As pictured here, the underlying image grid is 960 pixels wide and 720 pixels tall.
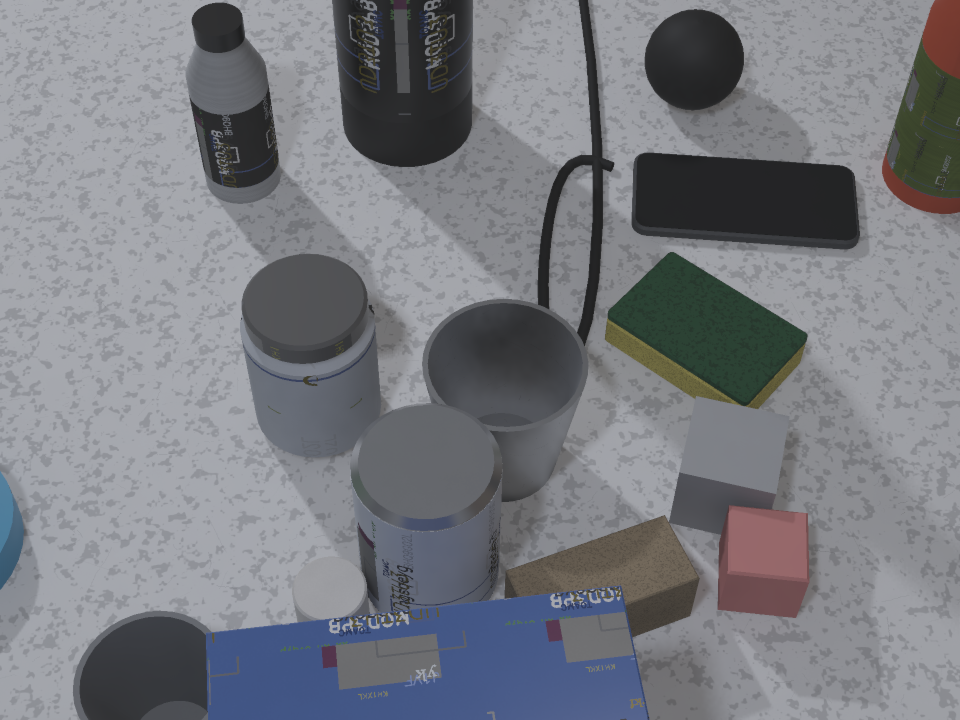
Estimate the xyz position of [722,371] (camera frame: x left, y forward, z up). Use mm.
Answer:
(-139, 865, -7)

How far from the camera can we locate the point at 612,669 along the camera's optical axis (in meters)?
0.552

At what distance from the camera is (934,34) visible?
0.892 meters

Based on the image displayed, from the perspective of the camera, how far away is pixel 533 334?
82.6cm

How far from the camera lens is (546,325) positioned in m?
0.817

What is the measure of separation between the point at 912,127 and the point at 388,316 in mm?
348

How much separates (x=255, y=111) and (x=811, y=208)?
35.8 cm

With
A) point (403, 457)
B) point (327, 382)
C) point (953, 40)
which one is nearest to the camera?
point (403, 457)

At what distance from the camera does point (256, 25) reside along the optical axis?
42.68 inches

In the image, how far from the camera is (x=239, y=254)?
37.49 inches

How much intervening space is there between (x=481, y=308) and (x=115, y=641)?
25.8 cm

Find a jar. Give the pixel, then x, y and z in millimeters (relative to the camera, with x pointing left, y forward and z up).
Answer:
(311, 354), at (87, 782, 3)

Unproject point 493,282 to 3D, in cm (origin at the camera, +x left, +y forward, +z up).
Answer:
(-0.8, 94.0, 4.8)

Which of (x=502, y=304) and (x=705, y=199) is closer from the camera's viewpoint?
(x=502, y=304)

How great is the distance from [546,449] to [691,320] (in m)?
0.144

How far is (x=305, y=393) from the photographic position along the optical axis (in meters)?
0.803

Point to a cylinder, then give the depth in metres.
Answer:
[330, 590], 0.765 metres

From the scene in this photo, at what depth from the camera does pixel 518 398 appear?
2.835 ft

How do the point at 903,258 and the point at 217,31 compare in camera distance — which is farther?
the point at 903,258
